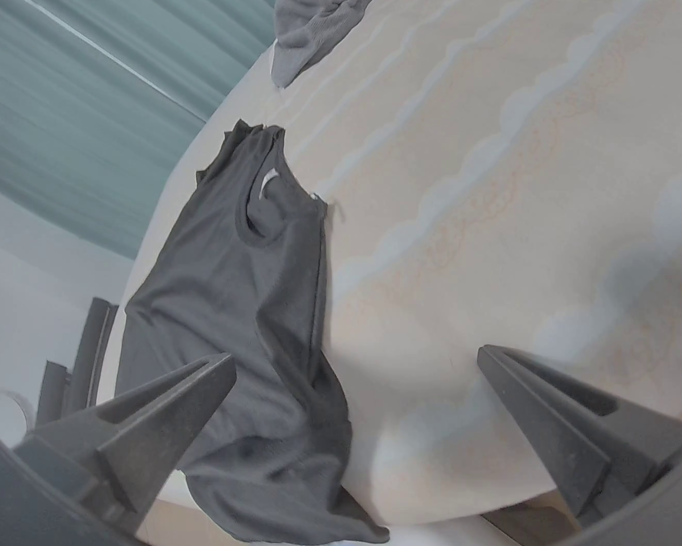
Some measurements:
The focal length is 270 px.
Q1. What is the depth value of the surface at <175, 274>?
A1. 13.8 inches.

Q2. Distance from camera: which is greater, the surface at <443, 231> or the surface at <289, 203>?
A2. The surface at <289, 203>.

Q3. What is the Euclidean distance between the surface at <511, 343> and the surface at <563, 358>?
A3. 0.7 inches.

Q4. Estimate how far from the lens the surface at <511, 343> is.
A4. 3.1 inches.

Q5. How far does the camera sit from the surface at <563, 358>?
A5. 2.6 inches.

Q6. Give me the range from the camera to the surface at <381, 193>.
A6. 5.6 inches.

Q7. Estimate how far the surface at <381, 193> lies from the surface at <443, 231> in the physical scene.
A7. 1.9 inches.

Q8. Distance of the surface at <267, 168> relative to the surface at <289, 203>?
A8. 3.6 inches.

